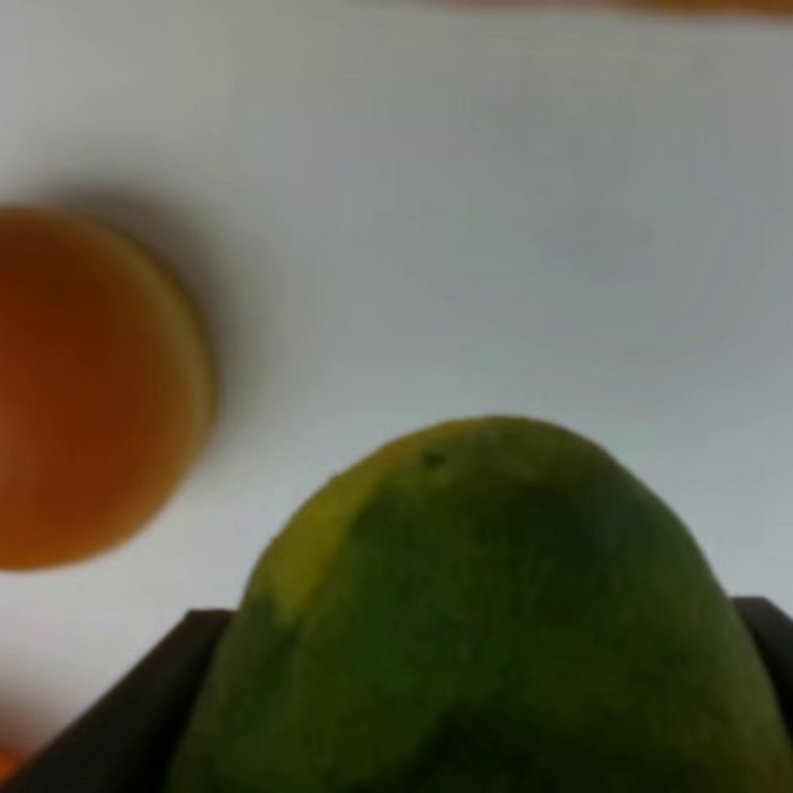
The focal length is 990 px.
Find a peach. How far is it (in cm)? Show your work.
Pixel: (50, 389)
Edge pixels: (66, 213), (66, 564)
Apparent size = 564 − 213 = 351 px
Actual size ≈ 6.4 cm
Depth = focal length × actual size / apparent size = 990 × 6.4 / 351 = 18.1 cm
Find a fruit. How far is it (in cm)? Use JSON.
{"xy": [486, 628], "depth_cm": 8.2}
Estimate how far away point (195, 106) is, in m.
0.20
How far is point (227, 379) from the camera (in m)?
0.21
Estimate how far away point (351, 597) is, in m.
0.09
